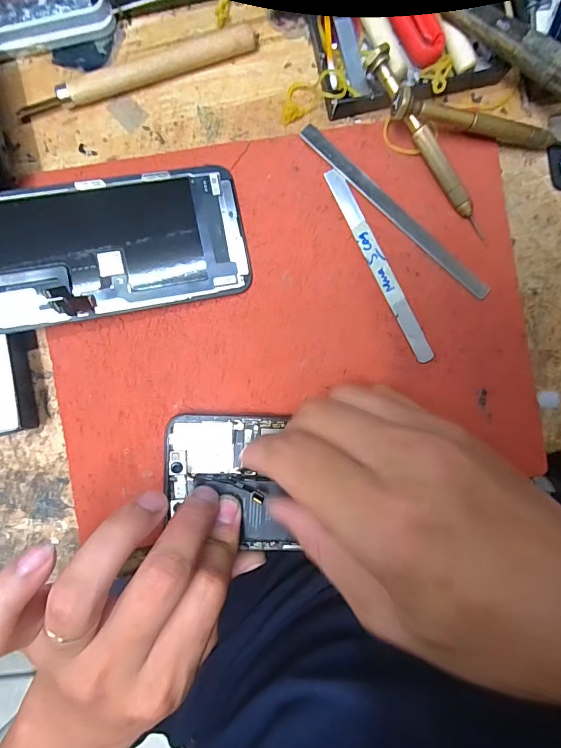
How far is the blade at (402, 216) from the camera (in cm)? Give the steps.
Opposite edges: (302, 129), (486, 297)
True span across the line of sight ≈ 13.3 cm
Span in pixels = sqrt((486 - 302)^2 + (297 - 129)^2) = 249 px
Focal length ≈ 400 px
Depth = focal length * true span / span in pixels = 400 * 13.3 / 249 = 21.4 cm
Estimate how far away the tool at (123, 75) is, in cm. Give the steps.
Opposite edges: (17, 112), (258, 35)
True span across the line of sight ≈ 13.1 cm
Span in pixels = sqrt((258 - 17)^2 + (112 - 35)^2) = 253 px
Depth = focal length * true span / span in pixels = 400 * 13.1 / 253 = 20.7 cm
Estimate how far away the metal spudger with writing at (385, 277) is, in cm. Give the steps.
Opposite edges: (331, 169), (427, 363)
True span across the line of sight ≈ 11.6 cm
Span in pixels = sqrt((427 - 331)^2 + (363 - 169)^2) = 216 px
Depth = focal length * true span / span in pixels = 400 * 11.6 / 216 = 21.5 cm
